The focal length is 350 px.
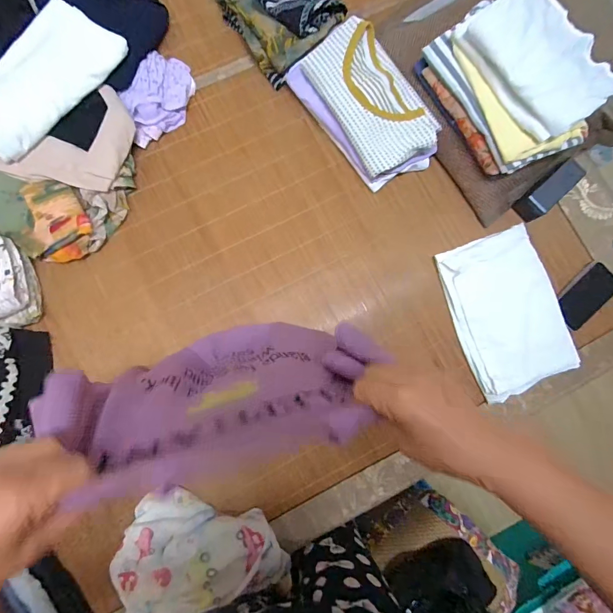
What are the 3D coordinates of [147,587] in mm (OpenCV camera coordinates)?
(-260, 458, 558)

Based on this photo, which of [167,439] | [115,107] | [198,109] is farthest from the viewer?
[198,109]

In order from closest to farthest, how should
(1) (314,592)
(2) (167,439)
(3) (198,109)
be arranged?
(2) (167,439)
(1) (314,592)
(3) (198,109)

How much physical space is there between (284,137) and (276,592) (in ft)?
2.766

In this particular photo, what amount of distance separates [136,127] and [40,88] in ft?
0.500

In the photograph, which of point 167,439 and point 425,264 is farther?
point 425,264

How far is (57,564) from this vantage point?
58.7 cm

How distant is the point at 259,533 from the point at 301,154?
0.718 meters

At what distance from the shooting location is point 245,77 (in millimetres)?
717

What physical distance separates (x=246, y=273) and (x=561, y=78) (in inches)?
23.80

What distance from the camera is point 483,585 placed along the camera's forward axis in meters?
0.804

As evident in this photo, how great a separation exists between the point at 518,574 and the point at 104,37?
145.5 cm

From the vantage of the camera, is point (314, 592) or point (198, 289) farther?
point (198, 289)

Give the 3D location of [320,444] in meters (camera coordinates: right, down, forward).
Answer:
(0.025, 0.266, 0.674)

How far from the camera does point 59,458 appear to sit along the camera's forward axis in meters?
0.278

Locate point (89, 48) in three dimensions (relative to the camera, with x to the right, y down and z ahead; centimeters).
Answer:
(-38.7, -46.0, 61.2)

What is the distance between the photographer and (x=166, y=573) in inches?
21.33

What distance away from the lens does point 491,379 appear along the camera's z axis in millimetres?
652

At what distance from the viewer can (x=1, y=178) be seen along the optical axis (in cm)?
59.4

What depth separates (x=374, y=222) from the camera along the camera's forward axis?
27.94 inches

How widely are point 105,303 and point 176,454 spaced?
0.440 meters

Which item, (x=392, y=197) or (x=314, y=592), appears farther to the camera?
(x=392, y=197)

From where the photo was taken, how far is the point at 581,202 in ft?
2.396
